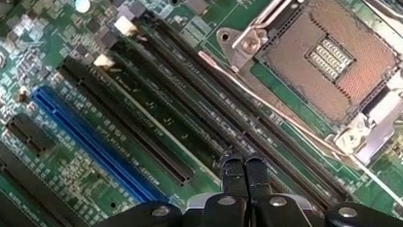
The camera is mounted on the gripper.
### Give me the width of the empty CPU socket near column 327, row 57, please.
5.8 cm.

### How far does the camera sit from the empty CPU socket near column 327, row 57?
20.8 cm.

